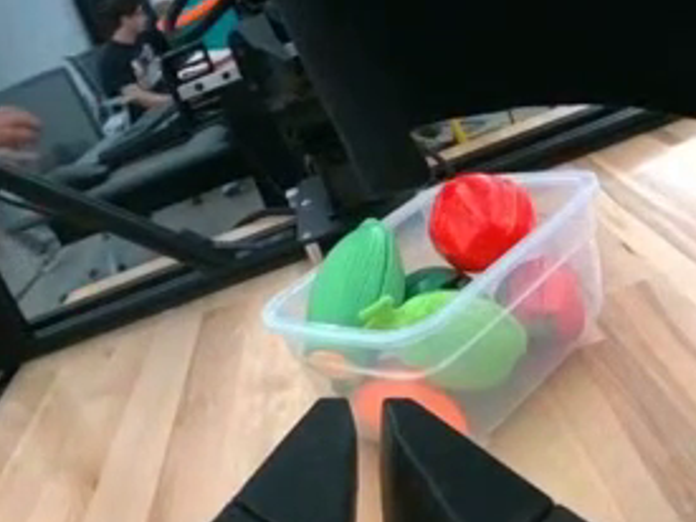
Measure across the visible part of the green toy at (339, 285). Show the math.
Actual size ≈ 5.3 cm
Opposite edges: (310, 303), (395, 253)
Apparent size = √((395 − 310)² + (303 − 253)²) = 99 px
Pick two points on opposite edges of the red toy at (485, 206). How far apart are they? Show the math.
Actual size ≈ 5.9 cm
Opposite edges: (440, 253), (513, 179)
Apparent size = √((513 − 440)² + (253 − 179)²) = 104 px
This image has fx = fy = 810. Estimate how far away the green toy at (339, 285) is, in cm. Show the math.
Distance from the camera = focal length × actual size / apparent size = 810 × 5.3 / 99 = 43.4 cm
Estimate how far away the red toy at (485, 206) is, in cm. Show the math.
Distance from the camera = focal length × actual size / apparent size = 810 × 5.9 / 104 = 46.0 cm
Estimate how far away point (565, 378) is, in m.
0.428
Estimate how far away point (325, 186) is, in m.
0.776
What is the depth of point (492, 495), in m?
0.075
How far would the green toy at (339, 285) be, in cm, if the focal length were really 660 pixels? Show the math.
Distance from the camera = focal length × actual size / apparent size = 660 × 5.3 / 99 = 35.3 cm
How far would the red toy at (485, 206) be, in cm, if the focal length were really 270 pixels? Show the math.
Distance from the camera = focal length × actual size / apparent size = 270 × 5.9 / 104 = 15.3 cm
